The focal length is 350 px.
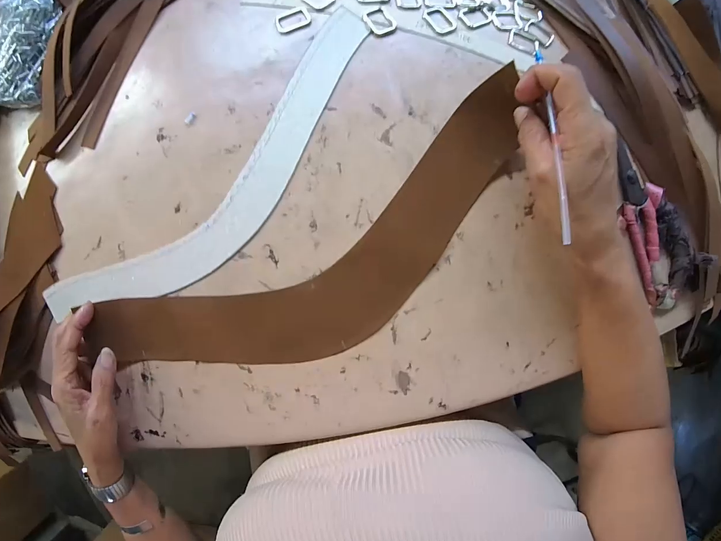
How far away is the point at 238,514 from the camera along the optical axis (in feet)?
0.662

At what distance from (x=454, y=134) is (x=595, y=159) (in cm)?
9.5

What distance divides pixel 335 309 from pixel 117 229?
179 millimetres

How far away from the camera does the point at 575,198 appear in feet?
0.511

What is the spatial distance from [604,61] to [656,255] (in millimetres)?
167

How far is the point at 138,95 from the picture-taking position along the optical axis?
0.214 meters

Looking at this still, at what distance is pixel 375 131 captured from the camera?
22.0cm

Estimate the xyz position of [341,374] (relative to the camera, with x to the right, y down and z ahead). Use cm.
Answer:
(-1.3, 7.0, 23.1)

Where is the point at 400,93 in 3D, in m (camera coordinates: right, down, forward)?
(0.027, -0.120, 0.217)

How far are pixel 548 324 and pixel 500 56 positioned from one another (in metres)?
0.202

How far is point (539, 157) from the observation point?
0.550ft

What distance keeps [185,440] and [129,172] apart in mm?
212

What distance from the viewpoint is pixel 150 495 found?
223 mm

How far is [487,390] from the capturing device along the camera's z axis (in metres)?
0.232

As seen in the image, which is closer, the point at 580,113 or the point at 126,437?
the point at 580,113

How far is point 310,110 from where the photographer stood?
217 millimetres

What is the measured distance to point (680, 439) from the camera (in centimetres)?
104.3

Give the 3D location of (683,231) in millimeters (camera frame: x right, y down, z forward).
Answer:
(279, -35, 208)

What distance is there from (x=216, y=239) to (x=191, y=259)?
23 mm

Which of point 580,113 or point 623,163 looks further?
point 623,163
